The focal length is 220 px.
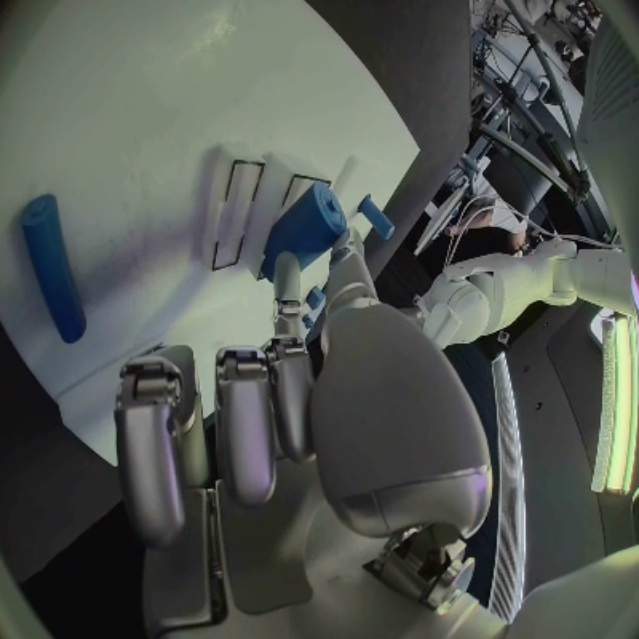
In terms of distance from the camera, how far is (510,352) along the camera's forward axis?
2199 mm

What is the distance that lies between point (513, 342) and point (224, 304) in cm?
343.5

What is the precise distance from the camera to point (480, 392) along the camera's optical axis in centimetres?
189.9

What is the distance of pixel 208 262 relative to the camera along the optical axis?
11.7cm

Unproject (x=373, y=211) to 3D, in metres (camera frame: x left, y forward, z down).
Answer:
(-0.056, 0.213, -0.092)

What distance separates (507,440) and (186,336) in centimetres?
271.7

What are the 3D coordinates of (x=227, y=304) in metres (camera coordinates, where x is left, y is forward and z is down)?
(0.077, 0.171, -0.010)

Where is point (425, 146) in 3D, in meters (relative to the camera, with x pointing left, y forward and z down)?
(-0.156, 0.257, -0.208)

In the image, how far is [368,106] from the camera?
0.129m

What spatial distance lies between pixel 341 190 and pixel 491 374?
3172mm

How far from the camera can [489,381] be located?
2172 mm

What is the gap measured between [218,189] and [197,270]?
0.049 meters

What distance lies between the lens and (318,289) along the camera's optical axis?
0.288 meters

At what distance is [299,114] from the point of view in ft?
0.328

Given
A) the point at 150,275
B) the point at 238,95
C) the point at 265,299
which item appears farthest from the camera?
the point at 265,299

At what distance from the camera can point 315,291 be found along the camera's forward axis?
0.282m

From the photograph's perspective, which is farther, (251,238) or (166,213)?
(251,238)

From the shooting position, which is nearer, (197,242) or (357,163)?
(197,242)

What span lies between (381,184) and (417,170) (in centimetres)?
13.0

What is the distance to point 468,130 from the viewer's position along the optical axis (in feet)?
1.161

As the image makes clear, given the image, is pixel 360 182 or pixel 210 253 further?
pixel 360 182

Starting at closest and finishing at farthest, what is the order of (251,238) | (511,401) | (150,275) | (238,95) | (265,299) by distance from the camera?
(238,95), (150,275), (251,238), (265,299), (511,401)

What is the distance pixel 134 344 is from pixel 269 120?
134mm
